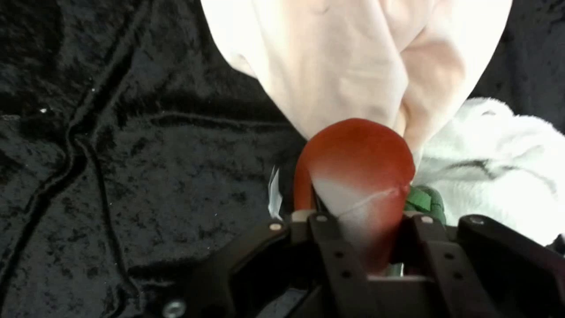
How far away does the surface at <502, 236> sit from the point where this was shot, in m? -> Its depth is about 0.114 meters.
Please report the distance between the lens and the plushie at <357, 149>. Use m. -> 0.145 meters or so.
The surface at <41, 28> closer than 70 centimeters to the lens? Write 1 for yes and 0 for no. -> 1
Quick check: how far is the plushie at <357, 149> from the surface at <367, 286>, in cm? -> Close to 7.4 centimeters.
